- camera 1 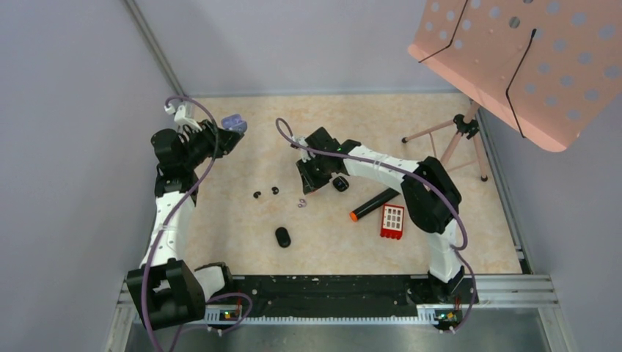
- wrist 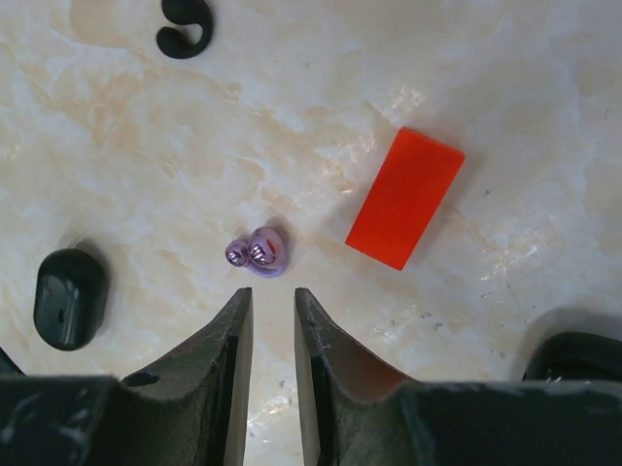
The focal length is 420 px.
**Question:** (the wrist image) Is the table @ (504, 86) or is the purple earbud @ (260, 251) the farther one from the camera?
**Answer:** the purple earbud

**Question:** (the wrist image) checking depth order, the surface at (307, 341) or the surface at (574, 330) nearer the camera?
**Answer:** the surface at (307, 341)

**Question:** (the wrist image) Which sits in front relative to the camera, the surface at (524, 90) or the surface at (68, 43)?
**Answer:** the surface at (524, 90)

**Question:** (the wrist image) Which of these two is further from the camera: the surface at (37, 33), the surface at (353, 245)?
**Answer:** the surface at (37, 33)

